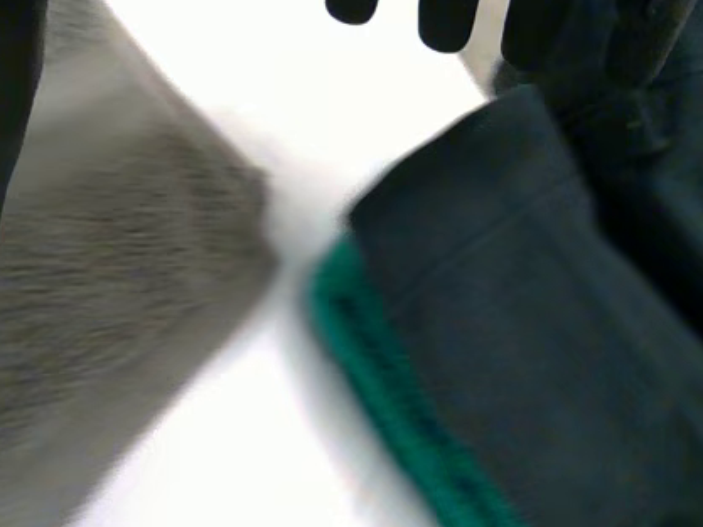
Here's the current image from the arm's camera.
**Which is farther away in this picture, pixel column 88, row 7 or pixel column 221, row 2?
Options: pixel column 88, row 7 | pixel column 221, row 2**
pixel column 221, row 2

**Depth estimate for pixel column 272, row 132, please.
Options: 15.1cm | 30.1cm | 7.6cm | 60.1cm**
30.1cm

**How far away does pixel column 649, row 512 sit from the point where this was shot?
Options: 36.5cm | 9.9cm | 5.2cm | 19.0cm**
19.0cm

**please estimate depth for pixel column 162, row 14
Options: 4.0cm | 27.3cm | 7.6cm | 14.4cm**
27.3cm

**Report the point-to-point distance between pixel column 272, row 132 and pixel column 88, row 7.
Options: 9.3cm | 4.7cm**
9.3cm

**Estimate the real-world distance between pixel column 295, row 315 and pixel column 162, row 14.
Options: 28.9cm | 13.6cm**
13.6cm

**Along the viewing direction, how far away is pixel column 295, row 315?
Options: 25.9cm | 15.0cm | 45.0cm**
25.9cm

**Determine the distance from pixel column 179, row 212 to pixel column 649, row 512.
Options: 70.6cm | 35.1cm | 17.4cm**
17.4cm

